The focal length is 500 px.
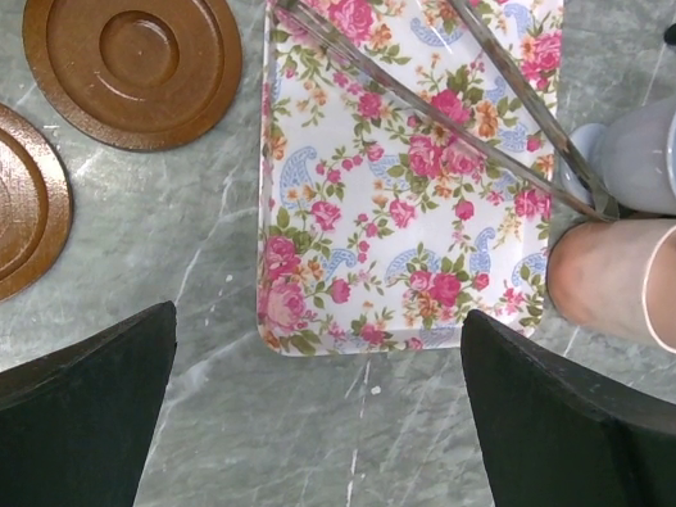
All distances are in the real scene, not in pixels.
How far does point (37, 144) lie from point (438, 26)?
0.255 metres

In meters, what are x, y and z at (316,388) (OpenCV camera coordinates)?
(-0.014, 0.089, 0.330)

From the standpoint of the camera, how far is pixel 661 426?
0.216ft

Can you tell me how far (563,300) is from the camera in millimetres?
374

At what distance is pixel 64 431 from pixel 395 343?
25.8 cm

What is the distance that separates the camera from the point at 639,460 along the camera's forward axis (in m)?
0.061

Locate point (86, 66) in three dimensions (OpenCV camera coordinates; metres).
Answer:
(-0.131, -0.098, 0.261)

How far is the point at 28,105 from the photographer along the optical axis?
260 mm

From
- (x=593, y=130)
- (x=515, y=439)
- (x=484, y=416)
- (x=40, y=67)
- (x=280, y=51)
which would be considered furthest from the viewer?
(x=593, y=130)

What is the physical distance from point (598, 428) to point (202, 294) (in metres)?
0.257

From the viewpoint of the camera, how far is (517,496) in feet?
0.331

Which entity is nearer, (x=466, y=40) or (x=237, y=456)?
(x=237, y=456)

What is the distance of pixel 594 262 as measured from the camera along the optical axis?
34.7 cm

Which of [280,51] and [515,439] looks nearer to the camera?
[515,439]

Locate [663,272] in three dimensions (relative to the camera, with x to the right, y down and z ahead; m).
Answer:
(0.230, 0.014, 0.351)

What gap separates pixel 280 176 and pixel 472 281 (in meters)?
0.160

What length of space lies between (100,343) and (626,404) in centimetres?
10.1

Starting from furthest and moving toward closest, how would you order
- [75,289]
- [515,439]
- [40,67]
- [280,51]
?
[280,51], [75,289], [40,67], [515,439]

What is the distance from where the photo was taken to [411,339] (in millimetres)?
338

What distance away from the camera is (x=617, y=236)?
13.37 inches

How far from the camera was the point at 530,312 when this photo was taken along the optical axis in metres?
0.385

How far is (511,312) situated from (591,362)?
0.099 meters

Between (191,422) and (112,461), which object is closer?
(112,461)
